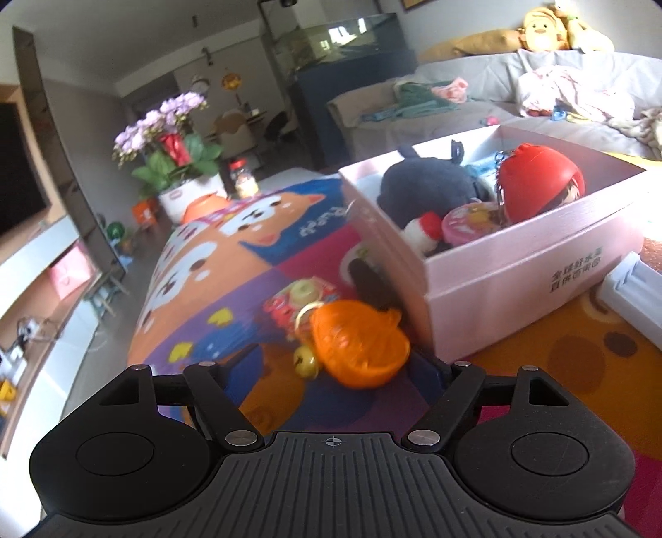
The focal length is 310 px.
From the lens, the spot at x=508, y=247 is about 123 mm away.
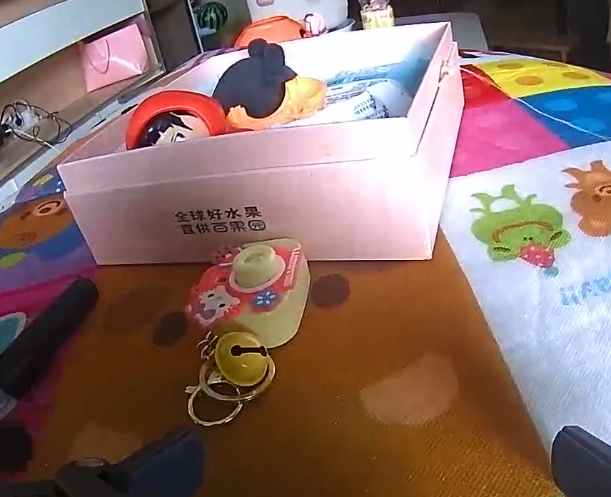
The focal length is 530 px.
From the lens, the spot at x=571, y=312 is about 187 mm away.
